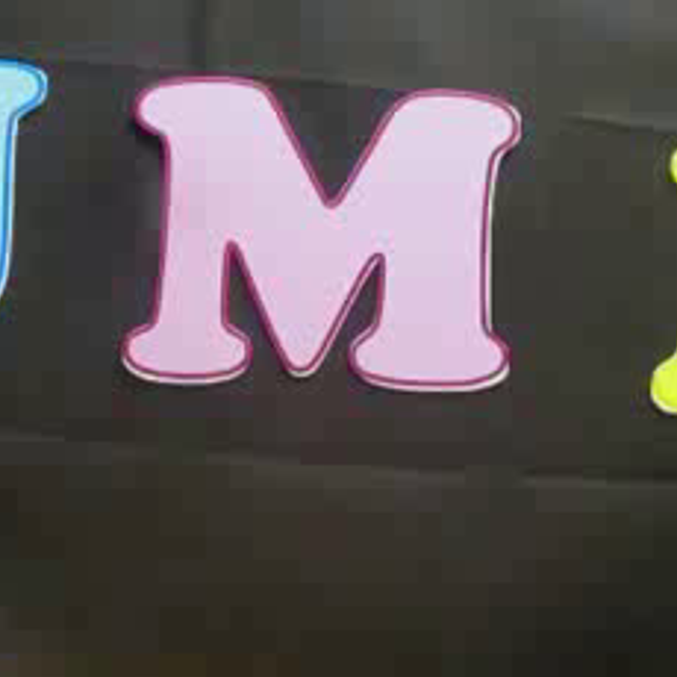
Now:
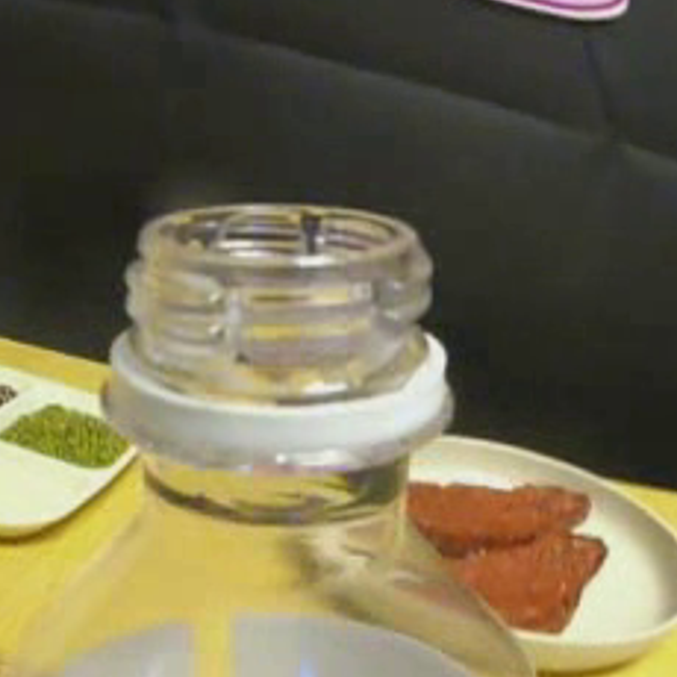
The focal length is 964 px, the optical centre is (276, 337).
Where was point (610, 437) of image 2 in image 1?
out of view
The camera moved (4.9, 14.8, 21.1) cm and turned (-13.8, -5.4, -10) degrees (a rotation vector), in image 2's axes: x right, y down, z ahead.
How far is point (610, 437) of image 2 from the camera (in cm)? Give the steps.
In image 1: out of view, so can't triangulate
Depth by eye ≈ 73.5 cm
